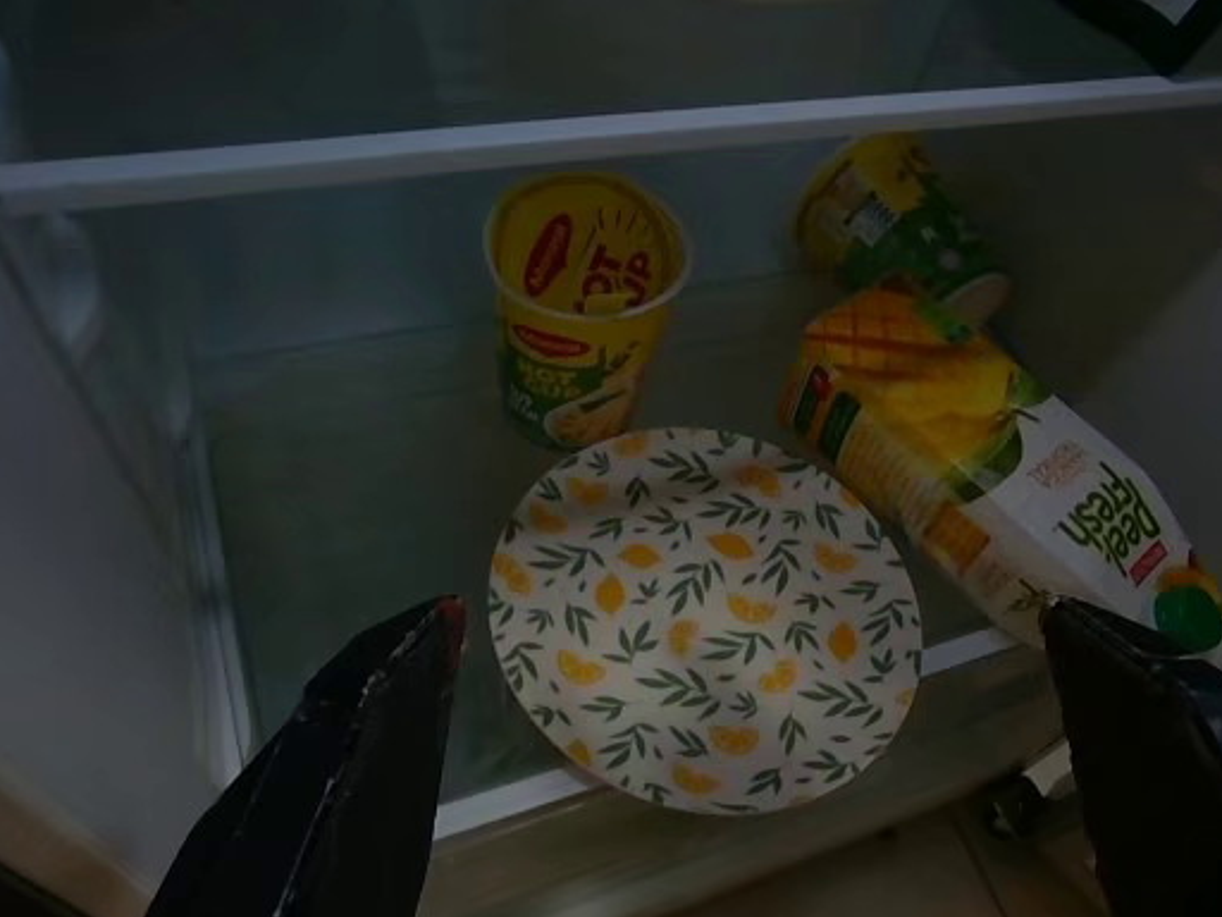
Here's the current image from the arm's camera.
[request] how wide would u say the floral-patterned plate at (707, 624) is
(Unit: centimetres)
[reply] About 14.8 cm
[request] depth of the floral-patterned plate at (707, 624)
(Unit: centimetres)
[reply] About 32.8 cm
